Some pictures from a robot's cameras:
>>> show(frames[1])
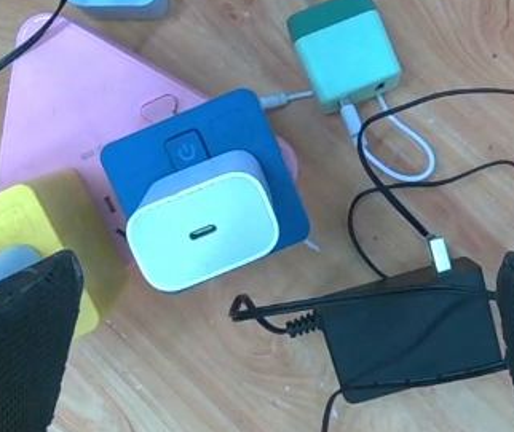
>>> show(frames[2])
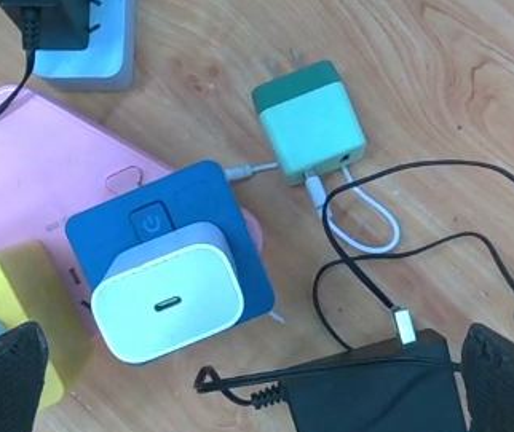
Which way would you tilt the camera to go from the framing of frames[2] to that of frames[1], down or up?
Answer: down
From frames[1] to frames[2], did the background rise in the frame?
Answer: no
